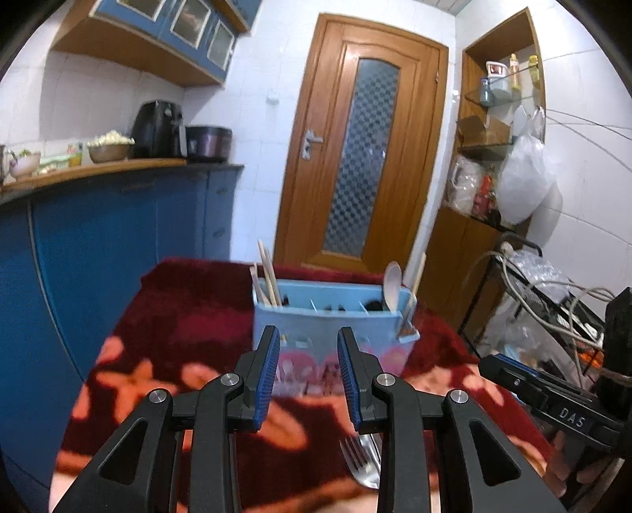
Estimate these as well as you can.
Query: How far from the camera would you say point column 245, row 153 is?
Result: Roughly 1.316 metres
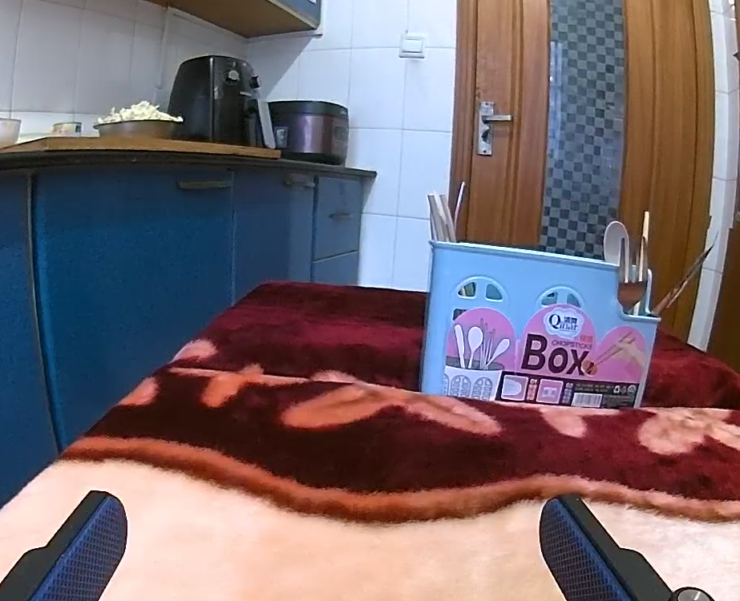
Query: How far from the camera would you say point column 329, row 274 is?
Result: Roughly 1.478 metres
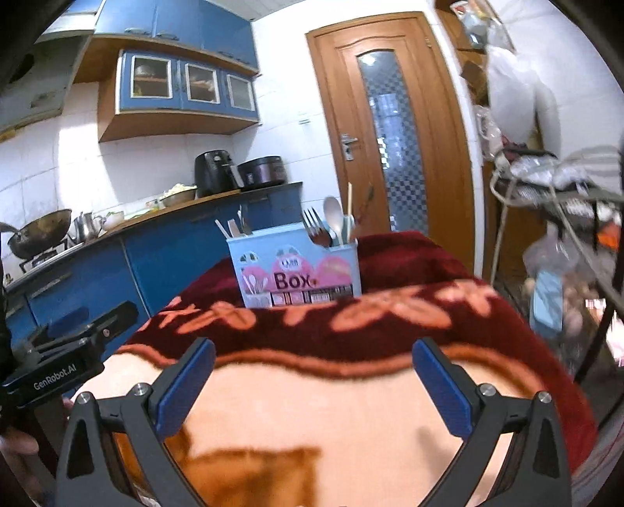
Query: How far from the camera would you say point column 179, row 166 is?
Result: Roughly 1.236 metres
